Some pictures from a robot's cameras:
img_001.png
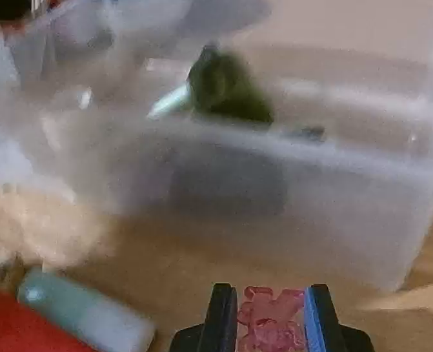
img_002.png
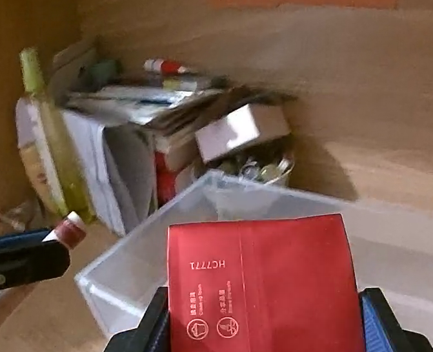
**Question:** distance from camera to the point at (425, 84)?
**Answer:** As far as I can tell, the point at (425, 84) is 32.5 cm from the camera.

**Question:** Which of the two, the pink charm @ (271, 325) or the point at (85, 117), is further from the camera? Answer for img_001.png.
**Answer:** Of the pair the pink charm @ (271, 325) and the point at (85, 117), the one farther out is the point at (85, 117).

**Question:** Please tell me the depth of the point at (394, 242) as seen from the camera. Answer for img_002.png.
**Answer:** Looking through the camera, the point at (394, 242) is about 28.0 cm away.

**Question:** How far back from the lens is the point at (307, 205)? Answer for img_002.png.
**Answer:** The camera is separated from the point at (307, 205) by 31.4 cm.

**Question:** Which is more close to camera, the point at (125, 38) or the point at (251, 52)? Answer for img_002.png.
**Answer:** The nearer to the camera, of the point at (125, 38) and the point at (251, 52), is the point at (251, 52).

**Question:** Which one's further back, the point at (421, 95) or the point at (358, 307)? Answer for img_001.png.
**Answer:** Comparing the point at (421, 95) with the point at (358, 307), the object at greater depth is the point at (421, 95).

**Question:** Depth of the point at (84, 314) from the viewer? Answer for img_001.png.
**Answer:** The estimated depth of the point at (84, 314) from the camera is 15.3 cm.

